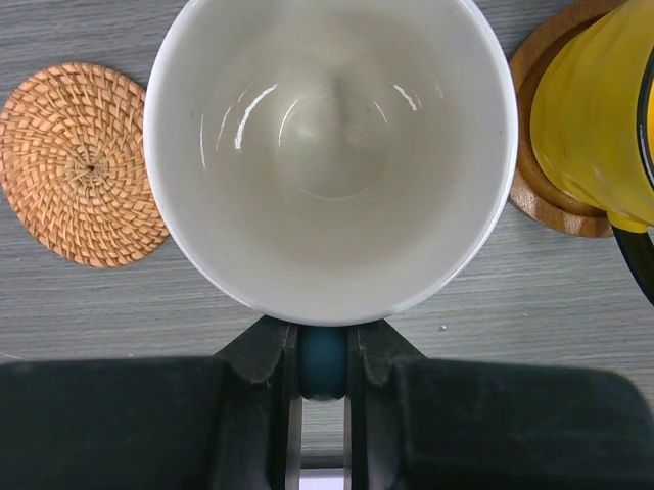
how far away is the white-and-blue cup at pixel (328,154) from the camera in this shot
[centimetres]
15.8

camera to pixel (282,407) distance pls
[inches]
2.5

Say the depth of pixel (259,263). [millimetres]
101

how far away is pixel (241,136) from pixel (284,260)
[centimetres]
3.9

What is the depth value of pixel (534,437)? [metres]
0.031

